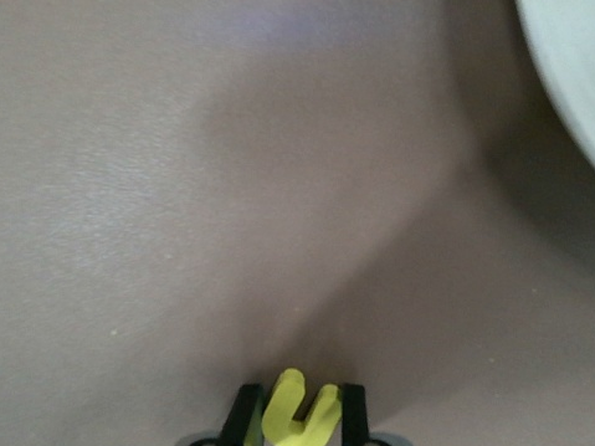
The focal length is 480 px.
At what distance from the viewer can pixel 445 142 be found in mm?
140

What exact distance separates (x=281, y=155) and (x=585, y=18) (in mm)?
91

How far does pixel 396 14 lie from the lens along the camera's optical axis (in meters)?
0.135

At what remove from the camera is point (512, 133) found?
0.138 meters

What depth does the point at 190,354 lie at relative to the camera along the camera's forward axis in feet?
0.514

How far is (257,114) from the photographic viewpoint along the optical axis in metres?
0.143

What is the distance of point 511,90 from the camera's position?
136 millimetres

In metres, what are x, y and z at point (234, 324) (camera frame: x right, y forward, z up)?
(-0.020, 0.154, -0.033)

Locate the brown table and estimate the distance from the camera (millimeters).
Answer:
(158, 163), 147 millimeters

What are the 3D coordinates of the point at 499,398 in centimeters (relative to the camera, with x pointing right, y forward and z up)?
(6.8, 15.4, -5.9)

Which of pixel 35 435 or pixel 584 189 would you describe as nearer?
pixel 584 189

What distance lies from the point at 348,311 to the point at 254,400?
4.0 cm

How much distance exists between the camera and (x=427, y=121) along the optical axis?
0.140 m

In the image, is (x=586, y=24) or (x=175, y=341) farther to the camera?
(x=175, y=341)

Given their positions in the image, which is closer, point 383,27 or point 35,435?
point 383,27

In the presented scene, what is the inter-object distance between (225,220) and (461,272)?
75 mm

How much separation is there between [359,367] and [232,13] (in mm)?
114

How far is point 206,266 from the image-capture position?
0.151m
